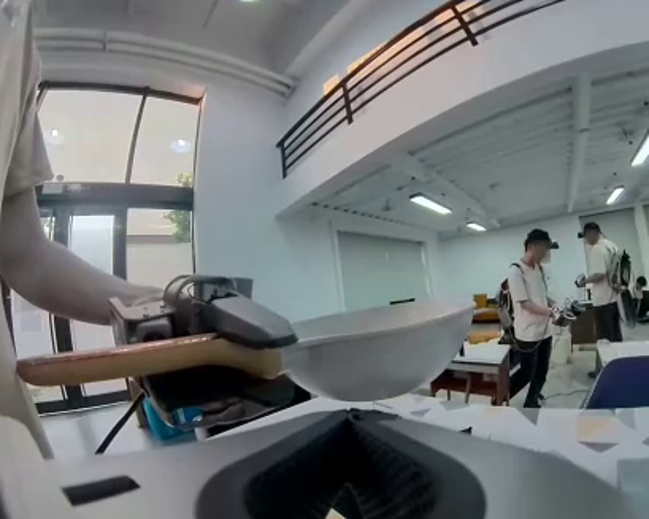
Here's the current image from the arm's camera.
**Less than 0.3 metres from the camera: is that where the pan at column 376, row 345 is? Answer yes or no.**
Yes

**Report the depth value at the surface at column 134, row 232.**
Roughly 2.80 metres.

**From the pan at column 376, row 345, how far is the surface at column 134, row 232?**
Looks like 3.69 metres.

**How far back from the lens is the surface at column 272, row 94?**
That's 3.99 metres.

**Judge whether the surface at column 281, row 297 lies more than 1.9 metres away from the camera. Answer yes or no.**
Yes

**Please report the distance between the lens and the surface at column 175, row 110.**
That's 3.25 metres.

